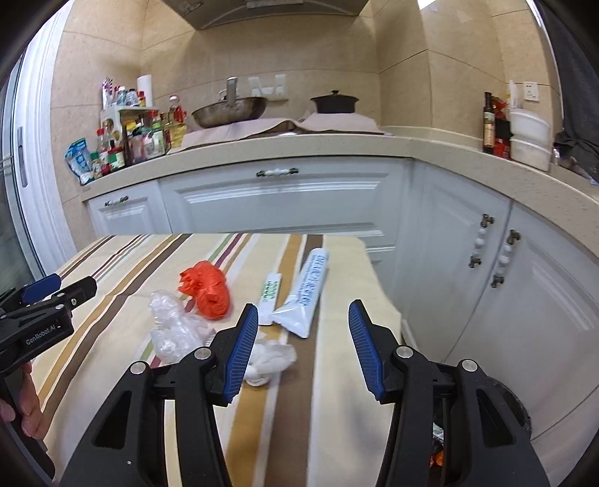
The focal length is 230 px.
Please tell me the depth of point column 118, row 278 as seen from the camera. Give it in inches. about 12.7 in
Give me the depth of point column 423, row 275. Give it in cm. about 64.5 cm
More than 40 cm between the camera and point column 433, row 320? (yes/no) yes
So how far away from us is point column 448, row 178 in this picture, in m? about 0.461 m
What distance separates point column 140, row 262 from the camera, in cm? about 37.1 cm
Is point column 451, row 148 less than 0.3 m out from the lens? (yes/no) no
